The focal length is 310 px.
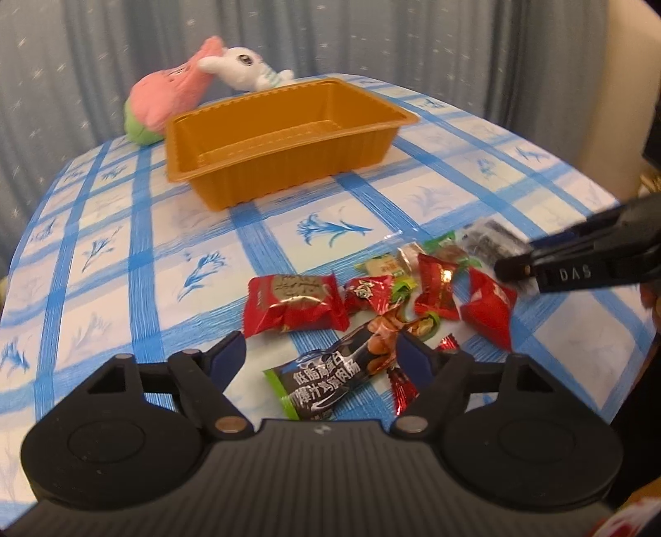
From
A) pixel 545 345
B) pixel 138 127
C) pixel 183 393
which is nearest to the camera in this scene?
pixel 183 393

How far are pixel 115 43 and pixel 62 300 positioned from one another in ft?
2.19

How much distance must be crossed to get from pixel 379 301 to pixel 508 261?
10.0 cm

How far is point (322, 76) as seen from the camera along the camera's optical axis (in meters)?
0.73

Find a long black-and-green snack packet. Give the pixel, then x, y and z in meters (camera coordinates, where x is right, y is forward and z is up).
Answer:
[330,378], at (0.005, 0.158, -0.063)

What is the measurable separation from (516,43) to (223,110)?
4.501 ft

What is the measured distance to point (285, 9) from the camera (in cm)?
57.9

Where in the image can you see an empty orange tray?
(281, 136)

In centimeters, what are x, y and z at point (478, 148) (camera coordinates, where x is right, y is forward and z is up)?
(22.7, 38.4, 16.4)

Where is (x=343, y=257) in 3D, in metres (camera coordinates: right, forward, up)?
(0.018, 0.249, 0.003)

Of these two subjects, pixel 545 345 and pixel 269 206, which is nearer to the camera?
pixel 545 345

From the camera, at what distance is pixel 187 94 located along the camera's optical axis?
1.525 feet

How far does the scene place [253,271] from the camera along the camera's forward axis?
24.6 centimetres

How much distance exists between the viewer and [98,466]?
0.123ft

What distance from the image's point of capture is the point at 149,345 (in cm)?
19.8

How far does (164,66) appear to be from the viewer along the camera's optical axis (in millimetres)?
633

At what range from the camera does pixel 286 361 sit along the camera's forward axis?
7.38 inches

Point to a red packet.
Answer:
[293,303]

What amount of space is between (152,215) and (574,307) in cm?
43.5
